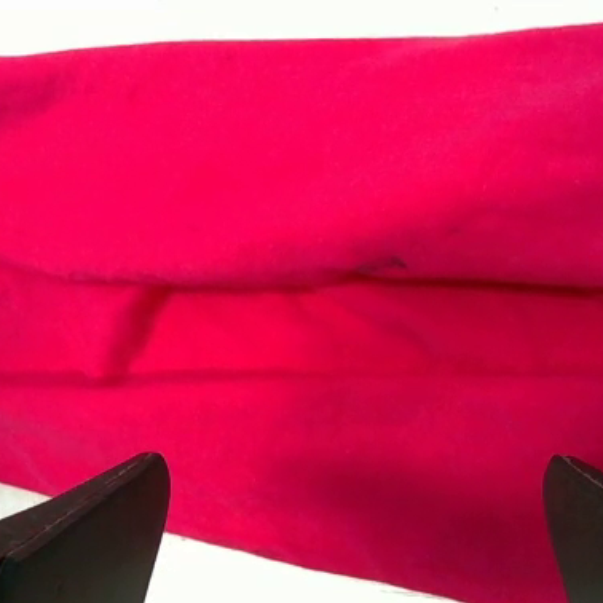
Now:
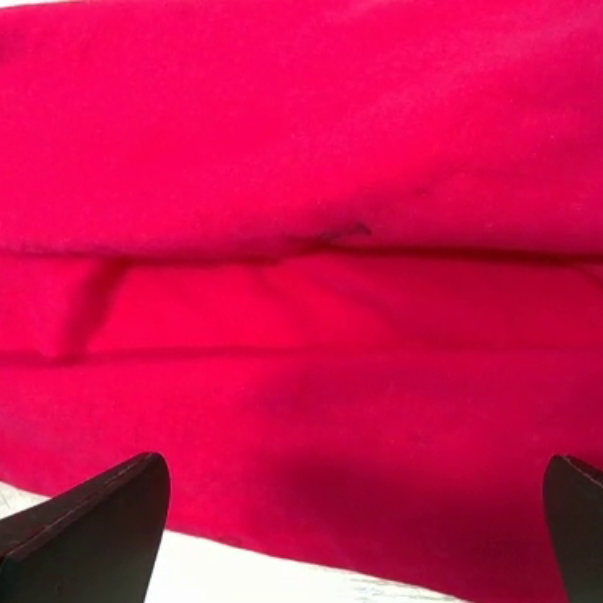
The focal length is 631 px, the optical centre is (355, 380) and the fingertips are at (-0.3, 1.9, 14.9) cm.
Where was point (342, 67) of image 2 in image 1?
[378, 111]
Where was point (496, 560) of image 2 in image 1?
[521, 573]
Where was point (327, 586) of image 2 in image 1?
[357, 596]
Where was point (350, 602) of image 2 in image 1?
out of view
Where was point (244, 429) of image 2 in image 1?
[278, 446]
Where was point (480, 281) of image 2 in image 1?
[507, 311]
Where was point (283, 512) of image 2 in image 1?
[315, 525]
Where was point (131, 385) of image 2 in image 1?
[172, 404]
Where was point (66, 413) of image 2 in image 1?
[109, 431]
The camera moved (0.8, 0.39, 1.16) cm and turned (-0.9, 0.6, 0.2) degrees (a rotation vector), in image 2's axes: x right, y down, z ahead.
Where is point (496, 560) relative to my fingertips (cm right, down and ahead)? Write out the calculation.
Same point in image 1: (521, 573)
Lens distortion: small
With the camera's turn undone = (521, 573) rotated by (0.9, -0.6, -0.2) degrees = (514, 561)
Parallax in x = 514 − 496 = 18 px
Pixels from centre = 514 − 355 = 159 px
Depth = (focal length × move right − pixels from centre × move ahead) ÷ parallax = (631 × 0.8 − 159 × 1.16) ÷ 18 = (504.8 − 184.44) ÷ 18 = 320.36 ÷ 18 = 17.8 cm
Right of the camera = (x − centre x) × depth ÷ focal length = (496 − 355) × 17.8 ÷ 631 = 4.0 cm
Down from the camera = (y − centre y) × depth ÷ focal length = (560 − 380) × 17.8 ÷ 631 = 5.1 cm
From the fingertips = (right, down, depth) − fingertips = (4.0, 5.1, 17.8) − (-0.3, 1.9, 14.9) = (4.3, 3.2, 2.9) cm
If I closed now, would that point be between the fingertips? no
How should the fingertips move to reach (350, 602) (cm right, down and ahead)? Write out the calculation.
Same point in image 1: out of view, so can't triangulate
Estimated depth ≈ 19.5 cm
Right of the camera = (x − centre x) × depth ÷ focal length = (350 − 355) × 19.5 ÷ 631 = -0.2 cm
Down from the camera = (y − centre y) × depth ÷ focal length = (602 − 380) × 19.5 ÷ 631 = 6.9 cm
From the fingertips = (right, down, depth) − fingertips = (-0.2, 6.9, 19.5) − (-0.3, 1.9, 14.9) = (0.1, 5.0, 4.6) cm
If I closed now, would that point be between the fingertips? no
